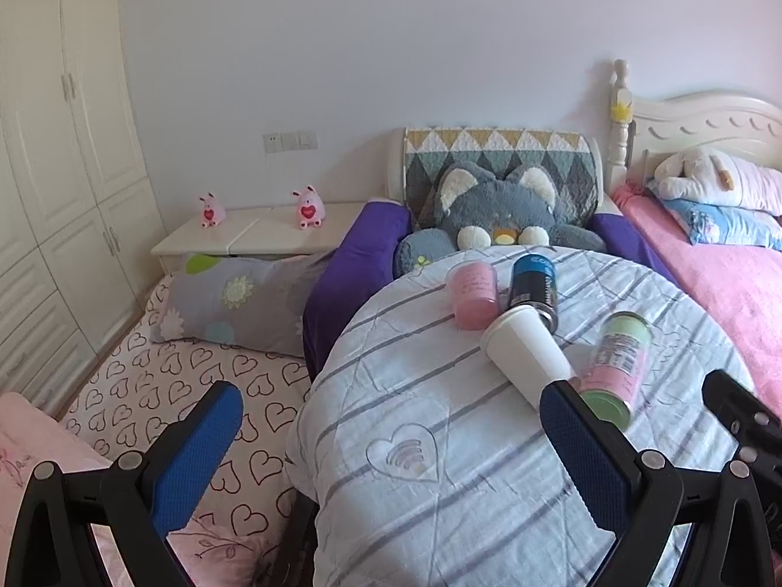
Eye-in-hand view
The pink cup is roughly 2 in across.
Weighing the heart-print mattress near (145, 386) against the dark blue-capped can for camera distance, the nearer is the dark blue-capped can.
